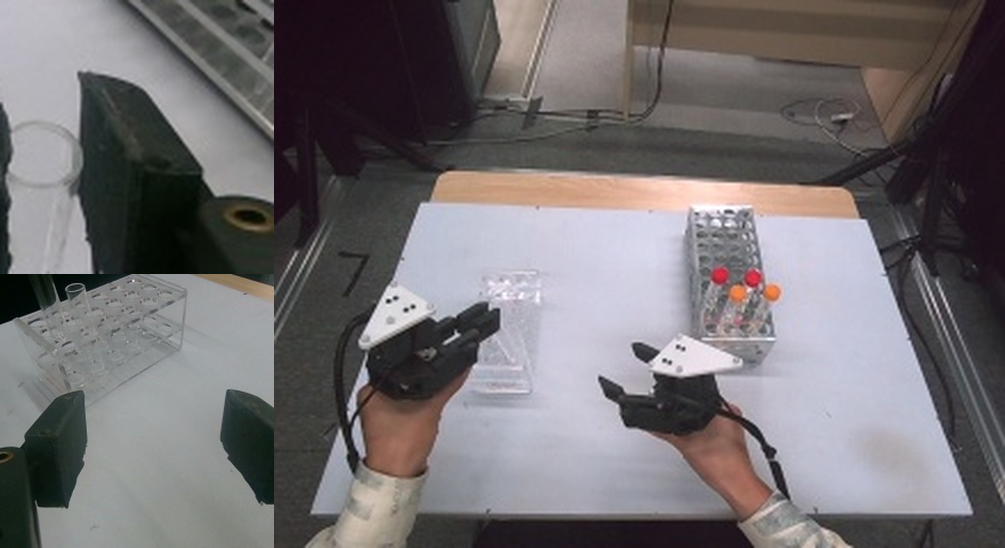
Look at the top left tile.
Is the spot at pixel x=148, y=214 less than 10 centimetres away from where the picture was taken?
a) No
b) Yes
b) Yes
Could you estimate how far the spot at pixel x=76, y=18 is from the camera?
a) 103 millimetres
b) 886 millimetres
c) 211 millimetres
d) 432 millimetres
d) 432 millimetres
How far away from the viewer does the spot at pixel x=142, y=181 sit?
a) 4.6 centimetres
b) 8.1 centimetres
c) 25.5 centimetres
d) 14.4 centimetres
b) 8.1 centimetres
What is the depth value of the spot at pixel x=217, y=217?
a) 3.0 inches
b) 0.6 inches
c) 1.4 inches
a) 3.0 inches
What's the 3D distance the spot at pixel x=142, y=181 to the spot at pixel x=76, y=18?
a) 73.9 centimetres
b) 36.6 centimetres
b) 36.6 centimetres
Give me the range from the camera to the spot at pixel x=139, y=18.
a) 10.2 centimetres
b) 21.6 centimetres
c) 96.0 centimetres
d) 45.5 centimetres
d) 45.5 centimetres
